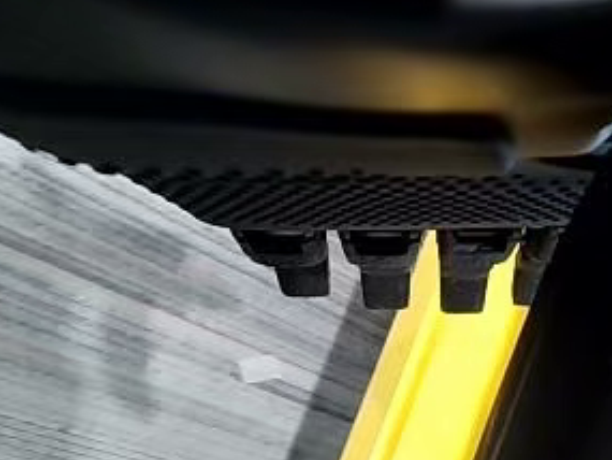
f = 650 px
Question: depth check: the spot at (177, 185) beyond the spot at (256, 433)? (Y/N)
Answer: N

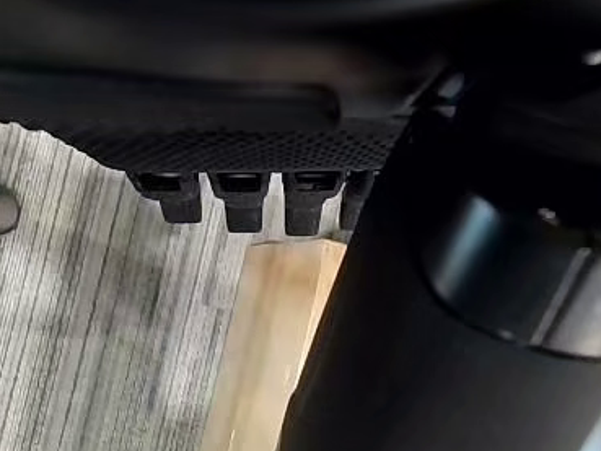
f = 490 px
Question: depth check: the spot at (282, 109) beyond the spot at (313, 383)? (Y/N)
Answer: N

